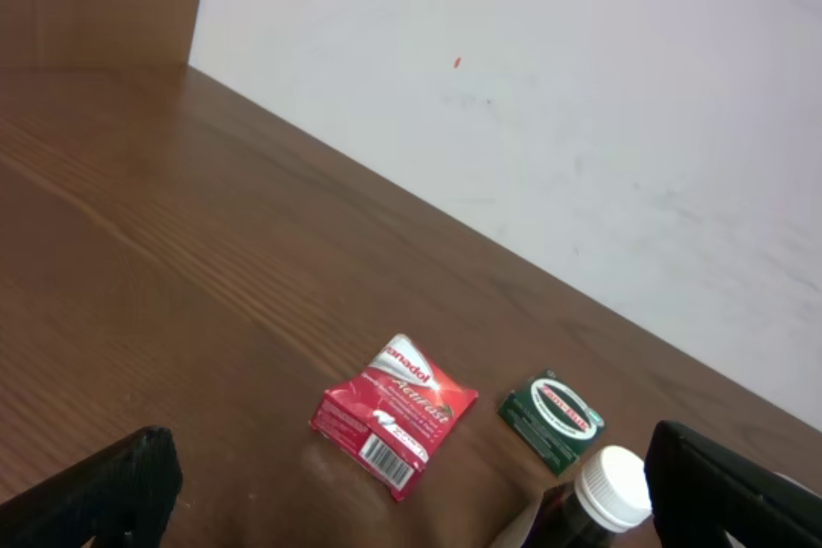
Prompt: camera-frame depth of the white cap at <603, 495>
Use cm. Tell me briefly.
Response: It's 20.3 cm away.

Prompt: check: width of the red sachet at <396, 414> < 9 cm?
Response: yes

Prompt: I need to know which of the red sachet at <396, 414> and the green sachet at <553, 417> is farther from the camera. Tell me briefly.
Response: I'd go with the green sachet.

